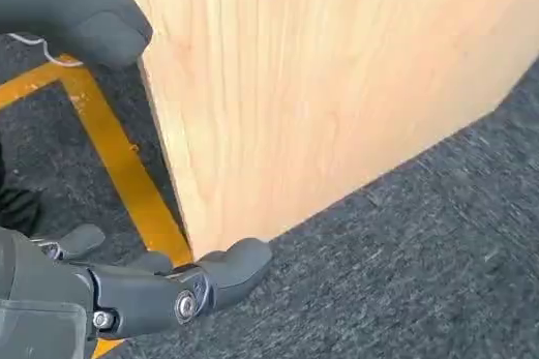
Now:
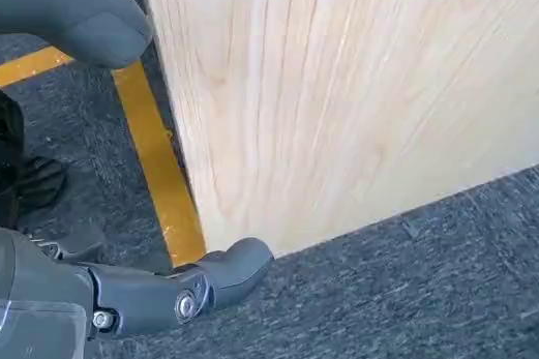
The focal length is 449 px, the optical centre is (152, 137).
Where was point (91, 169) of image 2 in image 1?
[63, 193]
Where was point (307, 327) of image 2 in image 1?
[298, 307]
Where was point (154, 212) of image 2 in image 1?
[132, 224]
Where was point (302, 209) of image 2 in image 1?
[274, 187]
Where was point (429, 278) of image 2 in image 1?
[399, 241]
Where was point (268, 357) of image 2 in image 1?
[266, 343]
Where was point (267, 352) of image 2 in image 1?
[264, 338]
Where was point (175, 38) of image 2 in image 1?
[143, 3]
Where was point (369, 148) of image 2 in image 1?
[325, 113]
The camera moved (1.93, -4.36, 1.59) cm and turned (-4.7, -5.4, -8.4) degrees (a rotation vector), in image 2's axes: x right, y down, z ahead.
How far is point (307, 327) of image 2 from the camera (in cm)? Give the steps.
In image 1: (298, 307)
Lens distortion: small
With the camera's turn undone = (298, 307) rotated by (4.7, 5.4, 8.4) degrees = (317, 293)
Parallax in y = 293 - 327 = -34 px
Pixels from centre = 293 - 137 = 156 px
Depth = (focal length * move down - pixels from centre * move ahead) / parallax = (449 * (-4.36) - 156 * 1.59) / (-34) = (-1957.64 - 248.04) / (-34) = -2205.68 / (-34) = 64.9 cm
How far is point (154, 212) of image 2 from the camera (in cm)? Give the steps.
In image 1: (132, 224)
Lens distortion: small
With the camera's turn undone = (132, 224) rotated by (4.7, 5.4, 8.4) degrees = (165, 186)
Parallax in y = 186 - 212 = -26 px
Pixels from centre = 186 - 137 = 49 px
Depth = (focal length * move down - pixels from centre * move ahead) / parallax = (449 * (-4.36) - 49 * 1.59) / (-26) = (-1957.64 - 77.91) / (-26) = -2035.55 / (-26) = 78.3 cm
